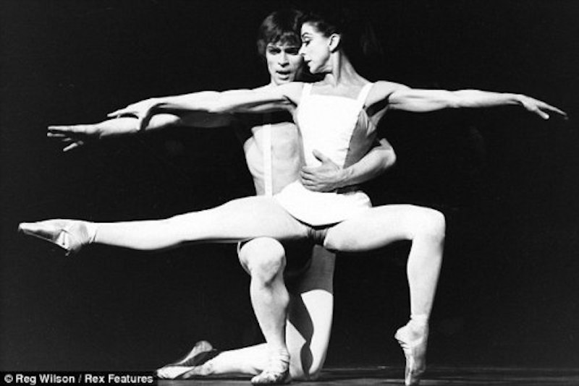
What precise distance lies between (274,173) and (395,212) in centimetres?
72

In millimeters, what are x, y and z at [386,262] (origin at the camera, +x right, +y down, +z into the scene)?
(374, 268, 10641)

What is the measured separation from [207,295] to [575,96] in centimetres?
159

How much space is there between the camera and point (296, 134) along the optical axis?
973 centimetres

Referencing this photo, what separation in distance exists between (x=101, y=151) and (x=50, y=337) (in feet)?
2.45

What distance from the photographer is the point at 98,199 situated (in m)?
10.6

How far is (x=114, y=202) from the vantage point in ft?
34.7

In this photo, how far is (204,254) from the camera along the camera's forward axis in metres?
10.7

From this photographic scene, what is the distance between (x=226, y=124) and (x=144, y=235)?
28.8 inches

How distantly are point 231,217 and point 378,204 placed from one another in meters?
1.29

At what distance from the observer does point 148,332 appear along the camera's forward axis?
34.7ft

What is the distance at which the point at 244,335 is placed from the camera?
10.5 meters

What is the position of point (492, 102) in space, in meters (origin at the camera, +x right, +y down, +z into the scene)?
(0.68, -0.31, 9.34)

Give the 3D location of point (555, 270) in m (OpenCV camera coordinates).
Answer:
(1.01, 0.30, 10.55)

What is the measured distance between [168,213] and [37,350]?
0.73 metres

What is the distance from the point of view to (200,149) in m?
10.6

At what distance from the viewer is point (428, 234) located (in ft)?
29.3

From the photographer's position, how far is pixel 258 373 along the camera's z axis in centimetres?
969
